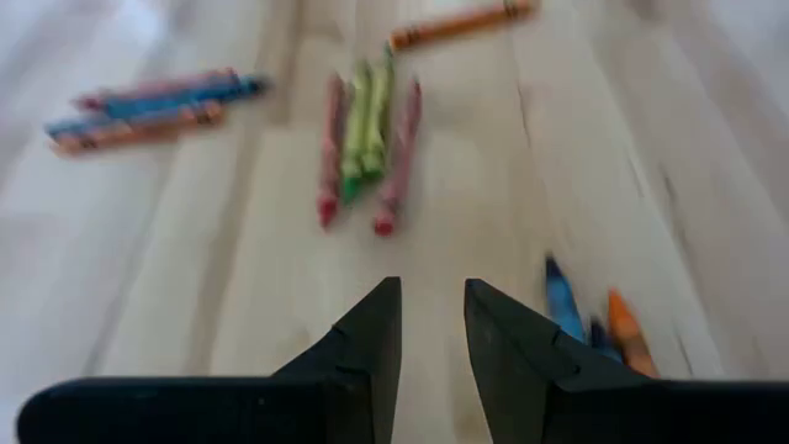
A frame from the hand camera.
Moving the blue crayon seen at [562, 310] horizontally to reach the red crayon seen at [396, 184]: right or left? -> left
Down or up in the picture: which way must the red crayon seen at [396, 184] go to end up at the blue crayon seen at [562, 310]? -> down
